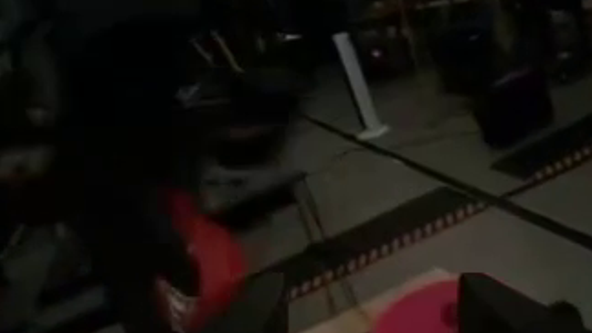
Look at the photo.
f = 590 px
[request] farther from camera: the spot at pixel [384, 191] than the spot at pixel [444, 222]? Answer yes or no.
[reply] yes
[request] For my depth test, please say which of the spot at pixel [274, 247] and the spot at pixel [585, 167] is the farther object.
[reply] the spot at pixel [274, 247]
[request] Tell me: the spot at pixel [326, 297] or the spot at pixel [457, 152], which is nearer the camera?
[reply] the spot at pixel [326, 297]
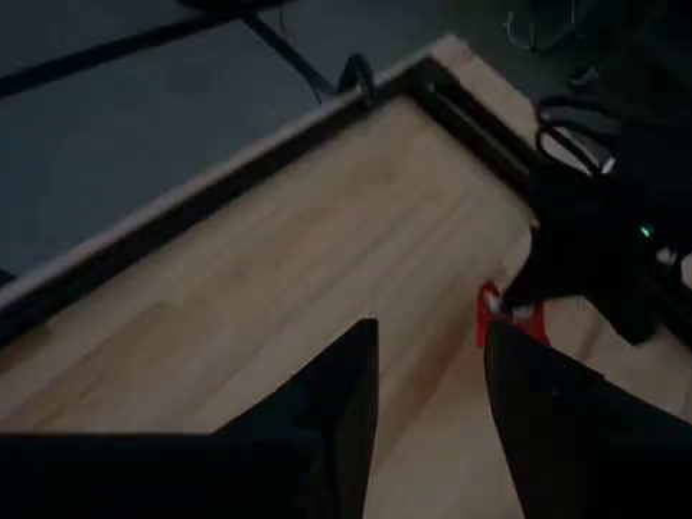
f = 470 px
[request] farther from camera: the spot at pixel [340, 193] than the spot at pixel [241, 98]? Answer yes or no.
[reply] no
[request] For my depth test, please say which of the spot at pixel [519, 90] and the spot at pixel [277, 30] is the farther object.
[reply] the spot at pixel [519, 90]
[request] Tell me: the spot at pixel [199, 240] or the spot at pixel [192, 417], which is nearer the camera?
[reply] the spot at pixel [192, 417]
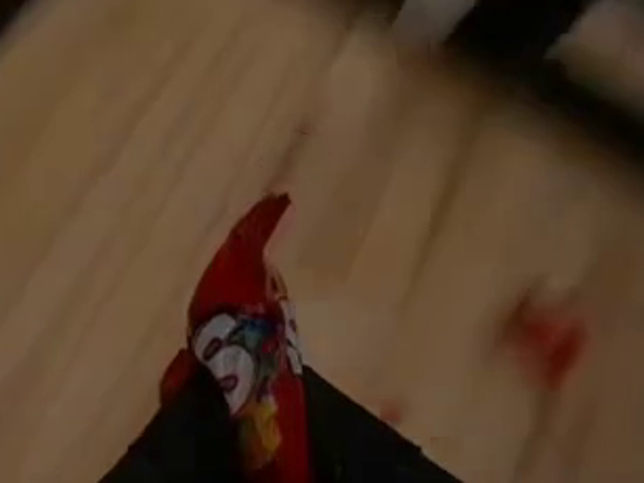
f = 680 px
[request] farther from camera: the spot at pixel [158, 3] than the spot at pixel [191, 446]? Answer yes or no.
[reply] yes
[request] For my depth test, please say which of the spot at pixel [588, 122] and the spot at pixel [78, 179] is the farther object.
[reply] the spot at pixel [588, 122]
[request] Tell me: the spot at pixel [615, 108] or the spot at pixel [586, 284], which is nearer the camera?
[reply] the spot at pixel [586, 284]
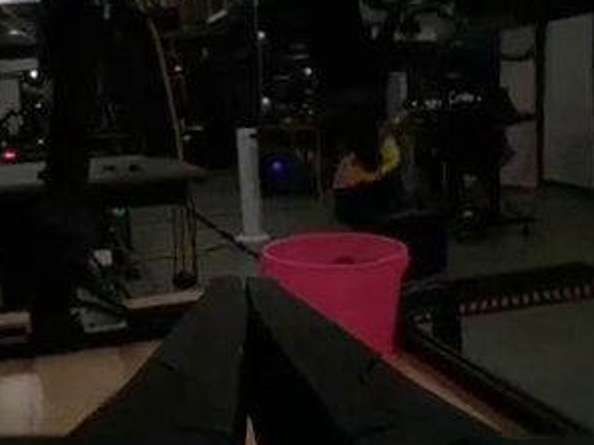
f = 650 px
[request] farther from camera: the spot at pixel [414, 393] than the spot at pixel [121, 183]? Answer yes or no.
[reply] no
[request] For my depth test, please say which of the spot at pixel [75, 381] and the spot at pixel [478, 237] is the farther object.
[reply] the spot at pixel [478, 237]
